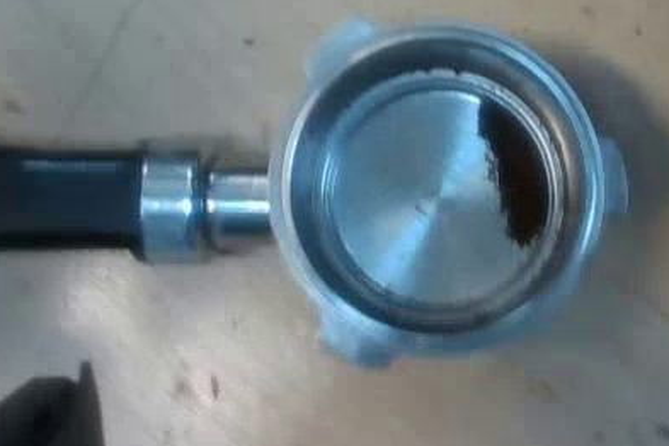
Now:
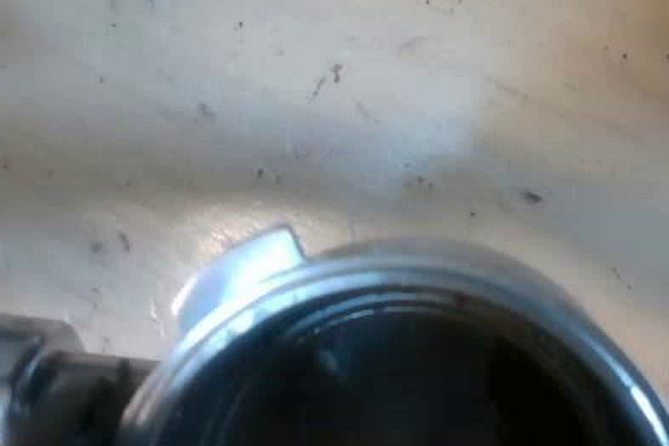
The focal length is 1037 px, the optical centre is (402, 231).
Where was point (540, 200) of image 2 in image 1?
out of view
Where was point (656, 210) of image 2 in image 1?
out of view
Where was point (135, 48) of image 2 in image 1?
hidden
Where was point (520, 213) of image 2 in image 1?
out of view
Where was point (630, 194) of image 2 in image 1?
out of view
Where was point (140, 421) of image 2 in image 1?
moved
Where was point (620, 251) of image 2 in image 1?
out of view
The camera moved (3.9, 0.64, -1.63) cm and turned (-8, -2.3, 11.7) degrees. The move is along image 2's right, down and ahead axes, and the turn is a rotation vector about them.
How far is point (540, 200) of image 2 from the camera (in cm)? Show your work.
Match in image 1: out of view, so can't triangulate
Estimated depth ≈ 23.3 cm
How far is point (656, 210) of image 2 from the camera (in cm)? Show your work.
Match in image 1: out of view, so can't triangulate
Estimated depth ≈ 22.9 cm
